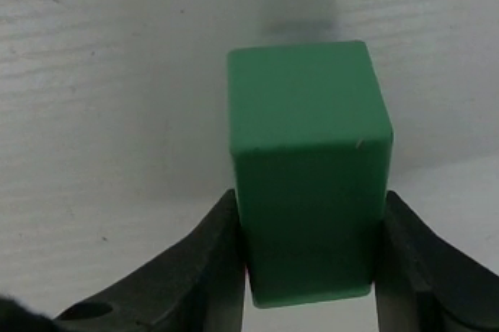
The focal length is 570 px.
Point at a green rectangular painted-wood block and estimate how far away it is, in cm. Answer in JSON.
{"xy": [310, 126], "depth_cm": 10.8}
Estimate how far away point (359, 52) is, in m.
0.12
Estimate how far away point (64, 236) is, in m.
0.15
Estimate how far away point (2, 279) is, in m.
0.16
